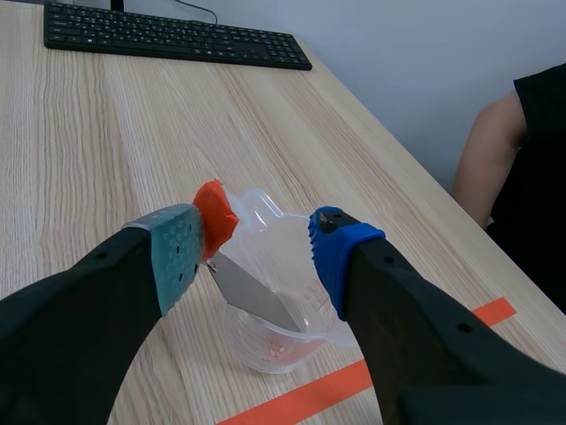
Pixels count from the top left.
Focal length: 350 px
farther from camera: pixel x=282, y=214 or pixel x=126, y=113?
pixel x=126, y=113
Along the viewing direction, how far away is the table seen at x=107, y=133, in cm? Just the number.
37.8
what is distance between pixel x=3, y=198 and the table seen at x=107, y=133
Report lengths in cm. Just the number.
12.4
